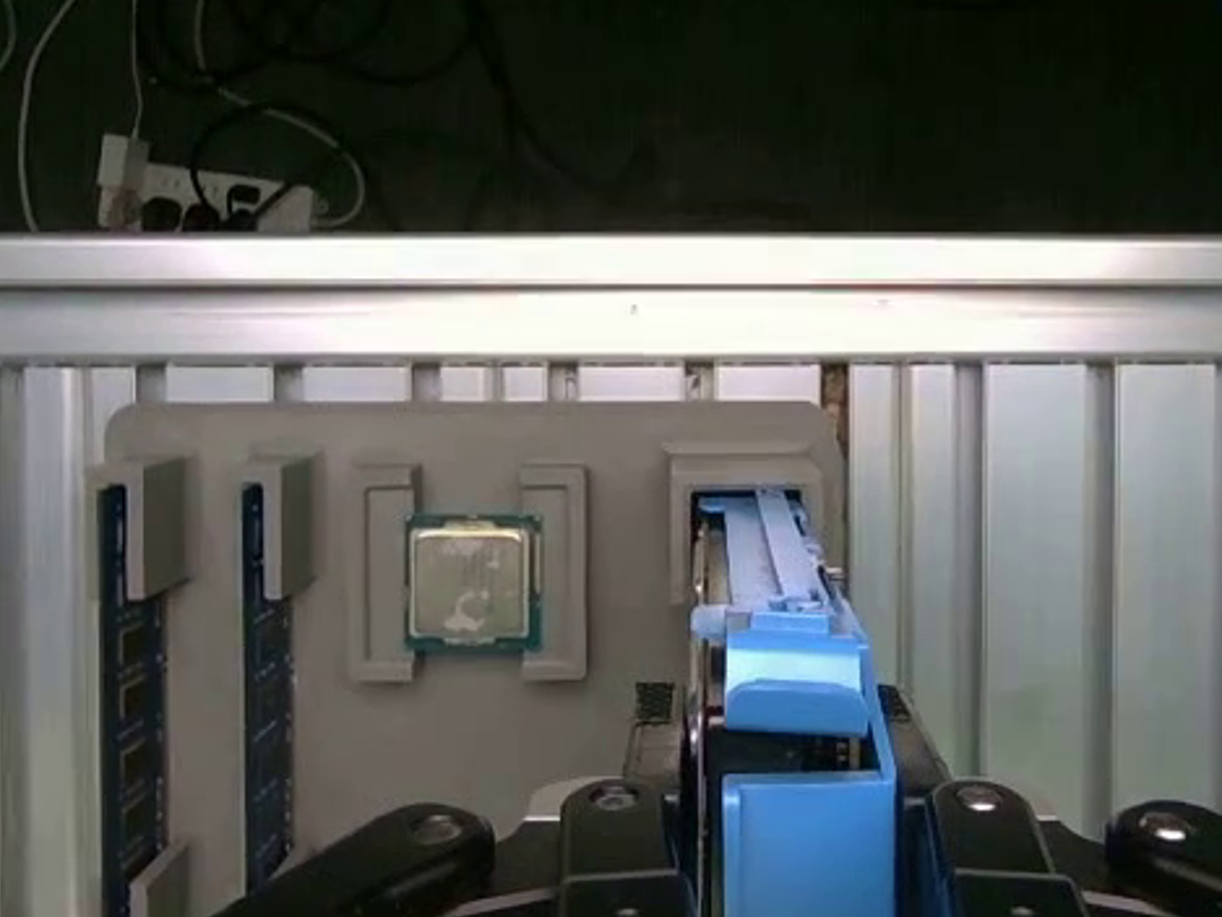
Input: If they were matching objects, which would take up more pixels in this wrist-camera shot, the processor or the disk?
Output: The disk.
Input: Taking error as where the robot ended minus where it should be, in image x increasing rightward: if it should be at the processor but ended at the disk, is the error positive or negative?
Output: Positive.
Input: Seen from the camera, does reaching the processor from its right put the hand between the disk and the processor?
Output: Yes.
